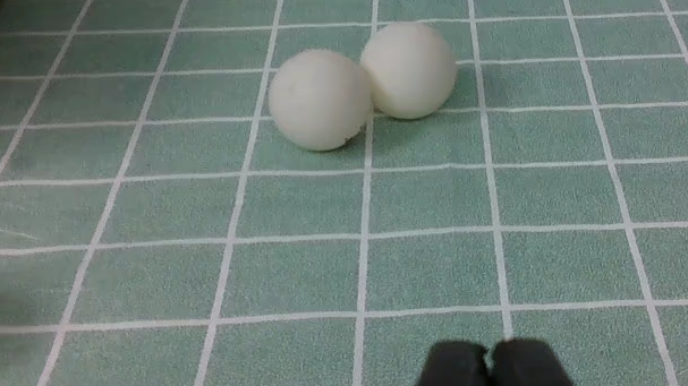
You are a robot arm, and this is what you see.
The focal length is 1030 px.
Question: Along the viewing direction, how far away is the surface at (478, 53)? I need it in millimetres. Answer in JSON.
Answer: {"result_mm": 470}

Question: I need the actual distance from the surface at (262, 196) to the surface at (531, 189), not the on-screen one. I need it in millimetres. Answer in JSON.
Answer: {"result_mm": 102}

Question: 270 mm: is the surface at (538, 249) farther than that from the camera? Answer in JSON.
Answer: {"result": true}

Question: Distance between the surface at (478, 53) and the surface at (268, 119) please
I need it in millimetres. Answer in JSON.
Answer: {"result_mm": 104}

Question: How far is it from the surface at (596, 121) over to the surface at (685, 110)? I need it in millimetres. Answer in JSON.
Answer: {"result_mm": 39}

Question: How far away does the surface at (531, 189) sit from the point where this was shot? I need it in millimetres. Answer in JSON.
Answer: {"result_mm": 386}

